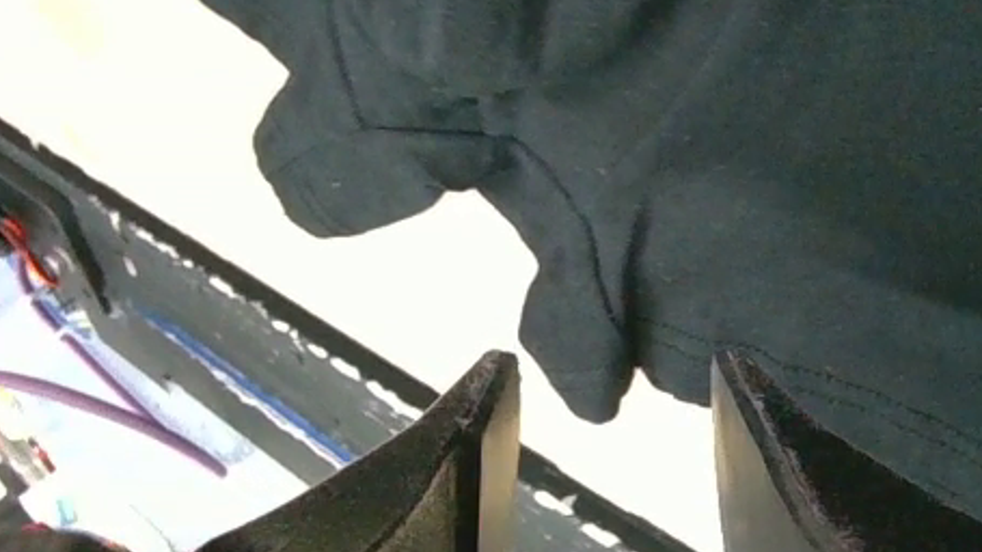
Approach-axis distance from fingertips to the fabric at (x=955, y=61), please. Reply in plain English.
For the fingertips to be even with the fabric at (x=955, y=61), the arm must advance 1.9 cm.
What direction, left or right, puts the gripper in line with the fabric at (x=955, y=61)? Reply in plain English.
Horizontally, the fabric at (x=955, y=61) is offset from the gripper to the right.
